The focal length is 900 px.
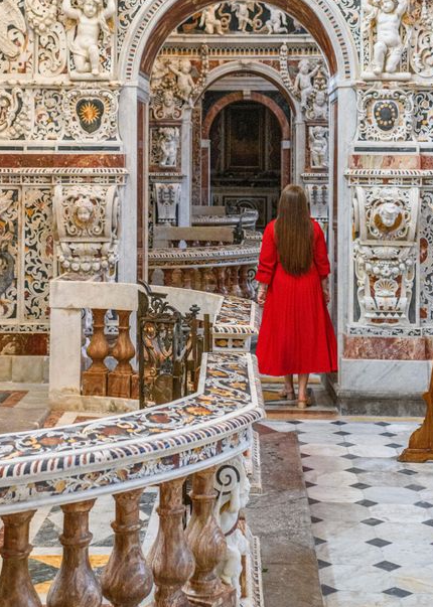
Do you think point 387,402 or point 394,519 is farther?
point 387,402

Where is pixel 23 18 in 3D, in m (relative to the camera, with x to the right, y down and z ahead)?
(-1.60, -2.36, 7.35)

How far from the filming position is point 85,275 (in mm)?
7401

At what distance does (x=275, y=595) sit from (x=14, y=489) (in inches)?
74.9

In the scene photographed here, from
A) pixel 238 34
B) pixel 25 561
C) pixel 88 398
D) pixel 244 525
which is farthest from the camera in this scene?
pixel 238 34

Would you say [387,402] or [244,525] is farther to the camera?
[387,402]

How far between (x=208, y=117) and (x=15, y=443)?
17.7 metres

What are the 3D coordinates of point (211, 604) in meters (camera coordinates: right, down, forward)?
(-0.01, 0.87, 2.72)

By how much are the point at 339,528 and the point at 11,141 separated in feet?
14.2

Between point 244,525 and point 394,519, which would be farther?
point 394,519

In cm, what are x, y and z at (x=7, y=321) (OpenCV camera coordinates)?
(-175, 15, 766)

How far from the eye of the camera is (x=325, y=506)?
5247mm

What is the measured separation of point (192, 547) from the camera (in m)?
2.75

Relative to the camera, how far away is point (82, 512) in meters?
2.36

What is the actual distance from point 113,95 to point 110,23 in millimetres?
588

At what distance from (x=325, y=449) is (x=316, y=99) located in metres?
11.0

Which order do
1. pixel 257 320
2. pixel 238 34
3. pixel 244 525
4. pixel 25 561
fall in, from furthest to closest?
pixel 238 34
pixel 257 320
pixel 244 525
pixel 25 561

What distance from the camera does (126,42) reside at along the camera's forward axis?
7352 mm

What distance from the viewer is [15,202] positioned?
757 centimetres

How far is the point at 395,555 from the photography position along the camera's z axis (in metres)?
4.57

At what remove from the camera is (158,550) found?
2.63 m

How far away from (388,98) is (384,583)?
14.0 ft

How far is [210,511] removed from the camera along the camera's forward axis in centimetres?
277
